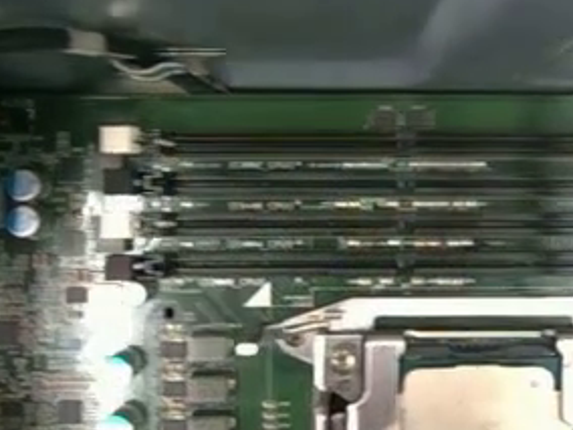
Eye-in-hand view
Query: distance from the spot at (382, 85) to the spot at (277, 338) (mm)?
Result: Roughly 71mm
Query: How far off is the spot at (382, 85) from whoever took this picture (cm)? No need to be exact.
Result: Roughly 20cm
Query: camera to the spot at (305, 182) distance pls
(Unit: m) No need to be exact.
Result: Roughly 0.21m
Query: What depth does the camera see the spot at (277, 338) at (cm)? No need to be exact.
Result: Roughly 21cm
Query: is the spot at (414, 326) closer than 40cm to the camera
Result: Yes
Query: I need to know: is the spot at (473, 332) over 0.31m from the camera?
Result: No
